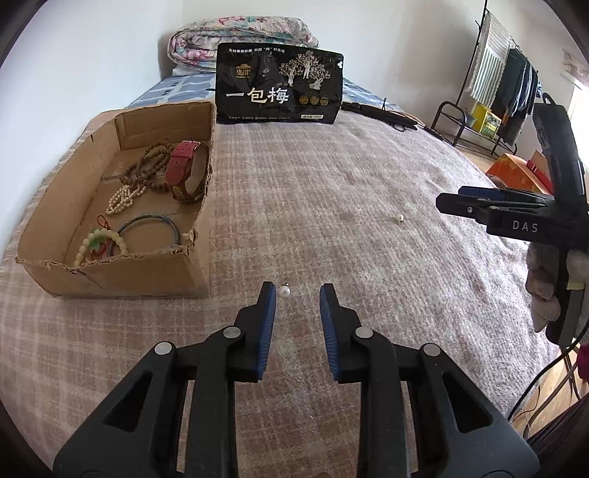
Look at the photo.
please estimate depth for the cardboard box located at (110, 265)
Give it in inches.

3.6 inches

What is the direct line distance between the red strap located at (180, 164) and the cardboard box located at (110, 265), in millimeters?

109 millimeters

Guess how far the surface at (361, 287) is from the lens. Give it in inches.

6.9 inches

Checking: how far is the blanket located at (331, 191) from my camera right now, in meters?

0.251 meters

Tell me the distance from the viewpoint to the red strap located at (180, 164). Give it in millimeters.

169 millimeters

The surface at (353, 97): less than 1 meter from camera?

yep

